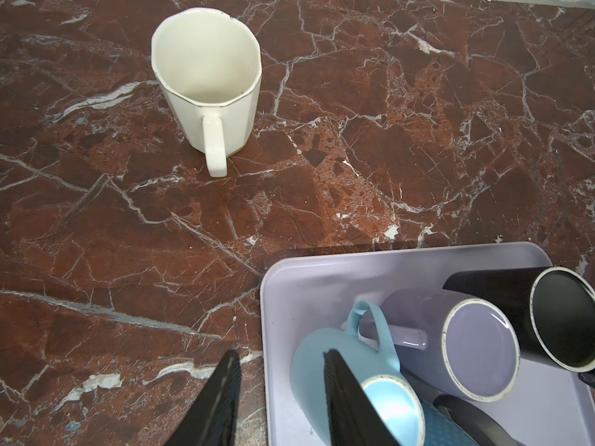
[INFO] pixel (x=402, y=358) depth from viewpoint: 25 centimetres
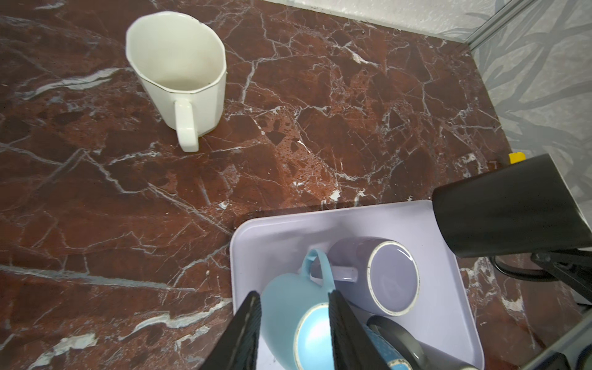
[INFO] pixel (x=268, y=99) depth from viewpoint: 34 centimetres
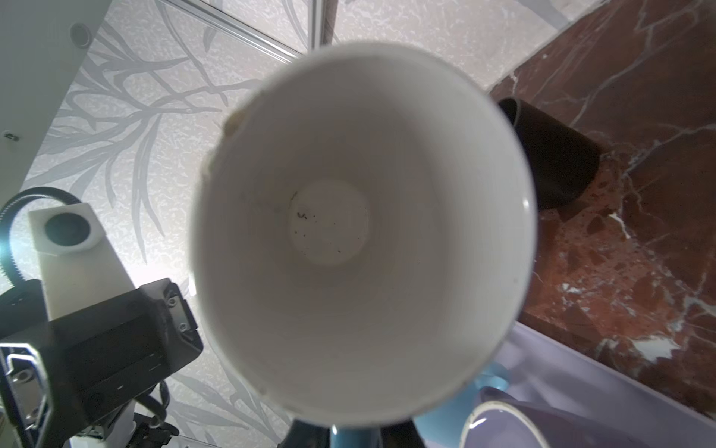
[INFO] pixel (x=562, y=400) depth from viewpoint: 20 centimetres
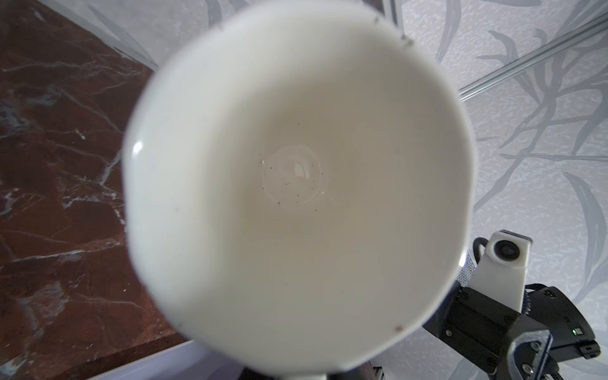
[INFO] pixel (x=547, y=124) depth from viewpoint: 63 centimetres
